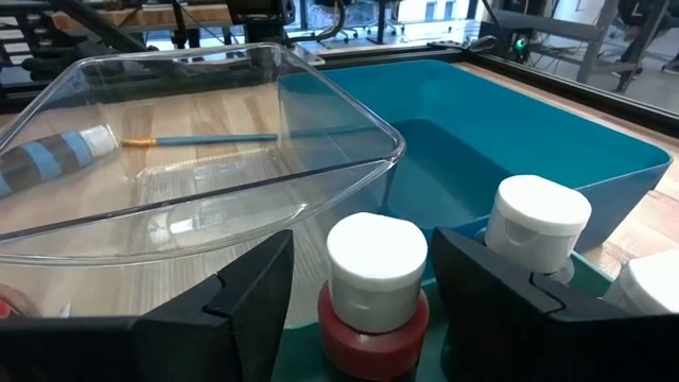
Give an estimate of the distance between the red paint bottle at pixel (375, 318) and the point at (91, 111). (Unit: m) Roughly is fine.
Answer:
0.26m
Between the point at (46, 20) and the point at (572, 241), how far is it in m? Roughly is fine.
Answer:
1.66m
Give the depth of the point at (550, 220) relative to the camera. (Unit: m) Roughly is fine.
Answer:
0.10m
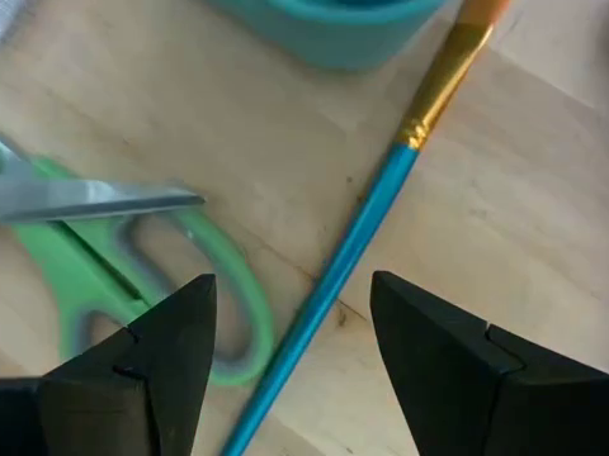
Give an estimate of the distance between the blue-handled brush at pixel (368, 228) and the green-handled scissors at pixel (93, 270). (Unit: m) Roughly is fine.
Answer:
0.09m
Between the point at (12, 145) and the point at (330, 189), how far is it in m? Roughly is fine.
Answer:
0.11m
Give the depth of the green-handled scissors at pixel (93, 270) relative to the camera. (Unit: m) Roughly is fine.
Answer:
0.13m
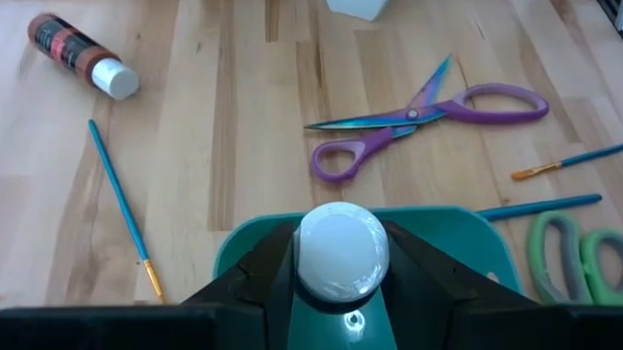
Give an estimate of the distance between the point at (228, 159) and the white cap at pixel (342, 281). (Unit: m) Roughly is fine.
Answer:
0.19m
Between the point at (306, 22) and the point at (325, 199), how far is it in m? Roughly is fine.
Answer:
0.19m
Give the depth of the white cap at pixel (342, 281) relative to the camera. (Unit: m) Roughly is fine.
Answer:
0.09m
